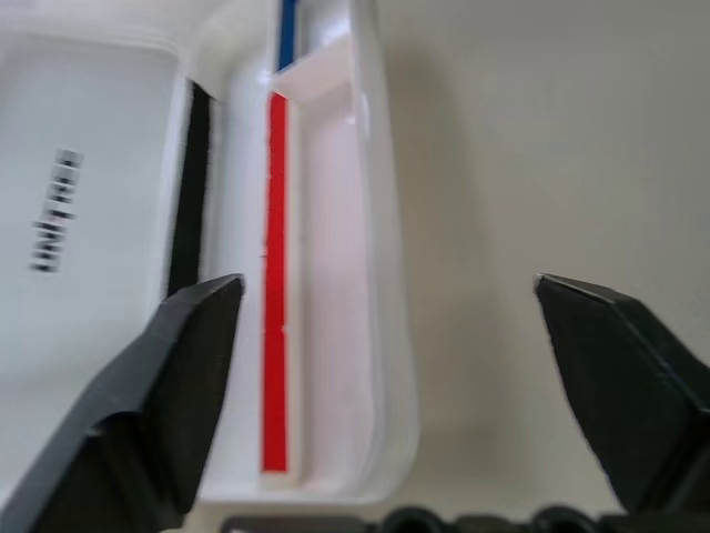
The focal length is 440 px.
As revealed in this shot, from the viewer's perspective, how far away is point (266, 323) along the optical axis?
0.148 meters

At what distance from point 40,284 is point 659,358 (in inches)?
6.50

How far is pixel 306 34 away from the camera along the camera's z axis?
0.615 feet

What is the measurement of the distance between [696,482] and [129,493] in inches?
3.18

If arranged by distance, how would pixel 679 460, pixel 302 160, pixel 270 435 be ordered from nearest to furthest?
pixel 679 460 < pixel 270 435 < pixel 302 160

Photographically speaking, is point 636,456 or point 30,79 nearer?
point 636,456

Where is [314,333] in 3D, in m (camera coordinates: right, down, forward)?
(-0.013, 0.022, 0.145)

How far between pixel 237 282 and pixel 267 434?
2.41 inches

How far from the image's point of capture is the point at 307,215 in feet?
0.533

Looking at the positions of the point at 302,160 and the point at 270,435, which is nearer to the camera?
the point at 270,435

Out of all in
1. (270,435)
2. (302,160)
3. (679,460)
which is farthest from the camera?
(302,160)

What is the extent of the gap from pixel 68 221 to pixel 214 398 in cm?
10.9

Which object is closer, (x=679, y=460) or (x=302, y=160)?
(x=679, y=460)

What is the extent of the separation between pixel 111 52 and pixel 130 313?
0.117 meters

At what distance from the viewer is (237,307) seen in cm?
9.8

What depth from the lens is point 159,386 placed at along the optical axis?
62mm

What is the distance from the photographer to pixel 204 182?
17.9 cm

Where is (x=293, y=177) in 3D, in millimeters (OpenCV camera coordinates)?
(-23, -35, 169)

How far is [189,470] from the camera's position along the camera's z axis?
0.072 metres

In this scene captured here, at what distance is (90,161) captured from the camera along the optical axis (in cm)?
16.3

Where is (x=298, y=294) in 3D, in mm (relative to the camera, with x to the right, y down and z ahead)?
(-19, 9, 152)

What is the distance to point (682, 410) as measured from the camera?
60 millimetres

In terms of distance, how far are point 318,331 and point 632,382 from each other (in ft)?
0.309
